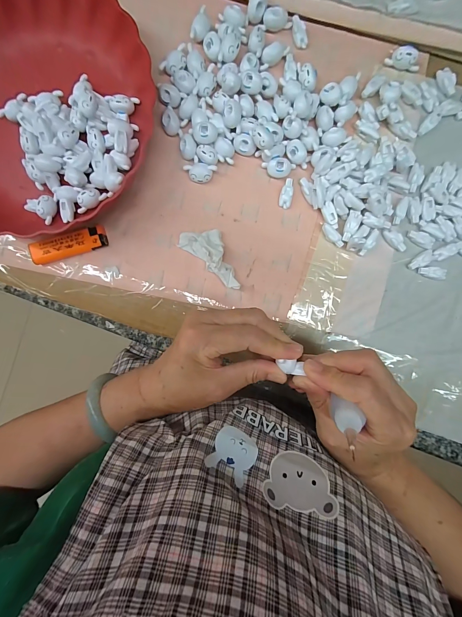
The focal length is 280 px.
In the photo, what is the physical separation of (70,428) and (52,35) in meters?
0.399

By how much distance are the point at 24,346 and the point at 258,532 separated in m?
1.261

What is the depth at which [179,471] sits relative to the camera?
17.9 centimetres

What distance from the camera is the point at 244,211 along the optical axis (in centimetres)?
29.9

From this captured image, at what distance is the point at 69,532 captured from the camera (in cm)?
15.8

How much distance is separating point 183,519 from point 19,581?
8.5 cm

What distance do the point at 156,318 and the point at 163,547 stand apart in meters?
0.204

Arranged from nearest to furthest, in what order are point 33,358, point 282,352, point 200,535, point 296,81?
point 200,535
point 282,352
point 296,81
point 33,358

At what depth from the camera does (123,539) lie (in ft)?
0.501

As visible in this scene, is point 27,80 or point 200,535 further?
point 27,80

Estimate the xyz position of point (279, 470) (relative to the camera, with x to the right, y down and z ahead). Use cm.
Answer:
(3.5, 11.6, 19.8)

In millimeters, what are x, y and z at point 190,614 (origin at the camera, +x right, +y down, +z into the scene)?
(-18, 133, 120)

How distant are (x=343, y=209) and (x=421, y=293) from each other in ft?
0.408

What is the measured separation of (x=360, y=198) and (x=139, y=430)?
28.8 cm

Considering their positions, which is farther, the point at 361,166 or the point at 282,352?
the point at 361,166

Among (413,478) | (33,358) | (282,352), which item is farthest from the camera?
(33,358)

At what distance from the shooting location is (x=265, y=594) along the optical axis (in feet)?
0.425

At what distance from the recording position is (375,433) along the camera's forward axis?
7.55 inches

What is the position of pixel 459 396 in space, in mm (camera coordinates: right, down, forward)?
(249, 96, 301)

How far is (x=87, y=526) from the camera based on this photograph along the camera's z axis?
161 millimetres

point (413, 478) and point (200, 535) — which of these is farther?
point (413, 478)

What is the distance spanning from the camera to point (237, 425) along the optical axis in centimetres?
21.3

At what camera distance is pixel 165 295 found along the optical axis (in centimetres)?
30.4
